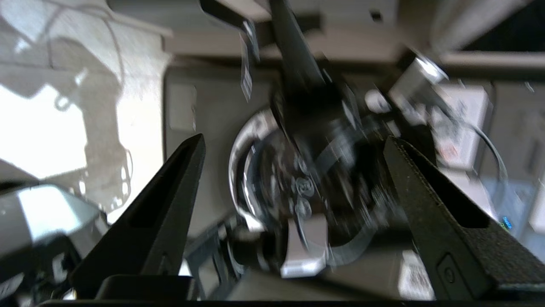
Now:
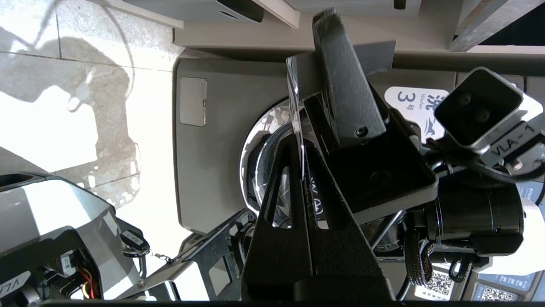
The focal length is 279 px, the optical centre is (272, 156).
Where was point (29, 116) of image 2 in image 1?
[19, 124]
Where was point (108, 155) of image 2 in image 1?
[98, 161]
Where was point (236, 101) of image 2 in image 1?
[225, 107]
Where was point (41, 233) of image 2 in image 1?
[33, 238]
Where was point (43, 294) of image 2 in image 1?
[34, 300]
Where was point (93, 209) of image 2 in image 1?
[85, 215]
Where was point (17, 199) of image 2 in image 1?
[10, 206]
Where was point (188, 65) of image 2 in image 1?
[177, 72]
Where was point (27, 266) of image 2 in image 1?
[19, 272]
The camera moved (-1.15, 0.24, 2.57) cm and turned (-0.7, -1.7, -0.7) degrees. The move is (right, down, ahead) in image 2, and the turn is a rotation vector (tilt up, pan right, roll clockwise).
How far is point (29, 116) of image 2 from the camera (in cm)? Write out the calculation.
In image 1: (19, 124)
Lens distortion: small
Without the rotation = (19, 124) rotated by (0.7, 1.7, 0.7) degrees = (34, 118)
Shift in x = 34 − 29 = 5 px, too small to triangulate
Depth by eye ≈ 62.7 cm
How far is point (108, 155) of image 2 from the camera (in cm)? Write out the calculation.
In image 1: (98, 161)
Lens distortion: small
Without the rotation = (98, 161) rotated by (0.7, 1.7, 0.7) degrees = (109, 155)
Shift in x = 109 − 108 = 1 px, too small to triangulate
Depth by eye ≈ 82.0 cm
